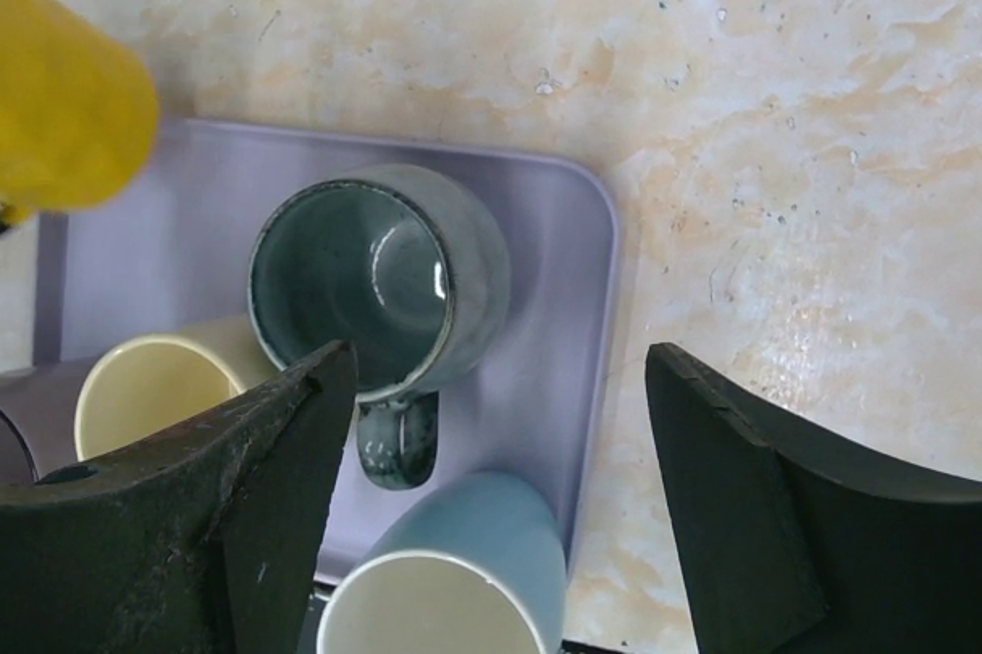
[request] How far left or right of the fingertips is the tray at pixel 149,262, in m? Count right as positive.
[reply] -0.19
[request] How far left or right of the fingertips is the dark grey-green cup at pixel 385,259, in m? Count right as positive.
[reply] -0.06
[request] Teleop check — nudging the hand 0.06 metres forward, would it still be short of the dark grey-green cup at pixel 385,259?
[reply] yep
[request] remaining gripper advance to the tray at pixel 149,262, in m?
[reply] 0.14
